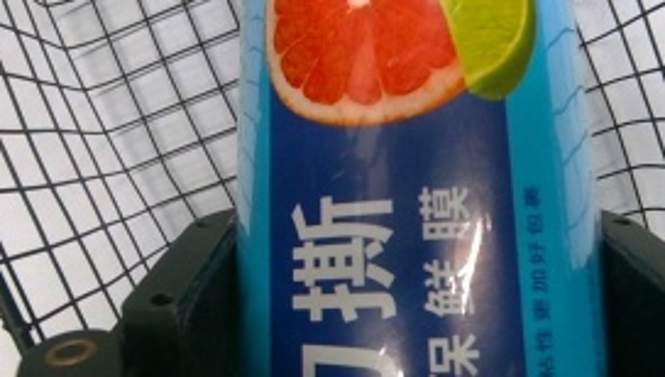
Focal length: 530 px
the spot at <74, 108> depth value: 167 mm
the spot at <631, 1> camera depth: 150 mm
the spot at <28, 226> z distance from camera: 177 mm
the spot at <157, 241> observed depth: 171 mm
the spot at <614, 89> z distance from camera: 153 mm
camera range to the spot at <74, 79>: 167 mm
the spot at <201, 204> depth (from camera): 170 mm
